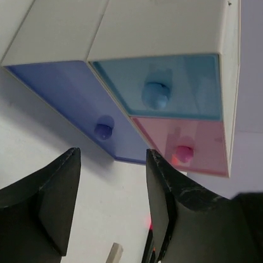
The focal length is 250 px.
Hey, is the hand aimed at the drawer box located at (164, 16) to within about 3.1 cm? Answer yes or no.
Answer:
No.
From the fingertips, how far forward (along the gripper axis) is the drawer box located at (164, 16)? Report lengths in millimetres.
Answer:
61 mm from the fingertips.
